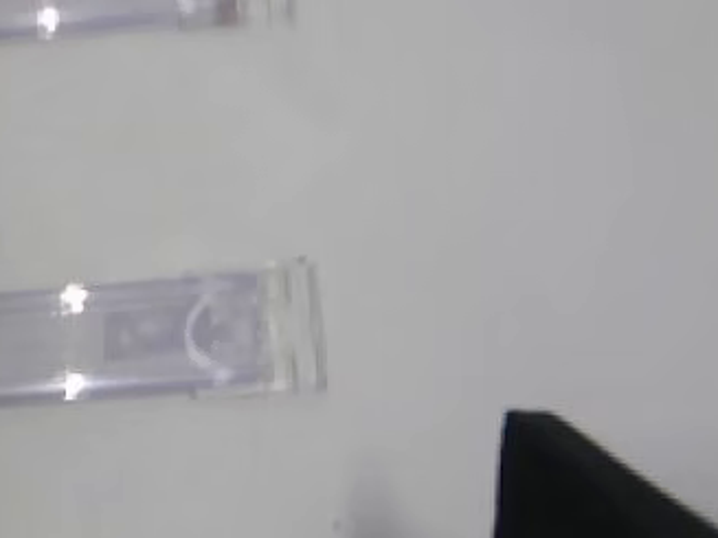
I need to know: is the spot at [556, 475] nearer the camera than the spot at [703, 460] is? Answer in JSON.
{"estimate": true}
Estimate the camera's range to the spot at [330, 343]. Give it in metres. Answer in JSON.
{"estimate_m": 0.304}
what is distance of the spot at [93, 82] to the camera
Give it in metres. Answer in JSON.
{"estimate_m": 0.336}
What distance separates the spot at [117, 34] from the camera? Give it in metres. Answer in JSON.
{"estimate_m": 0.342}
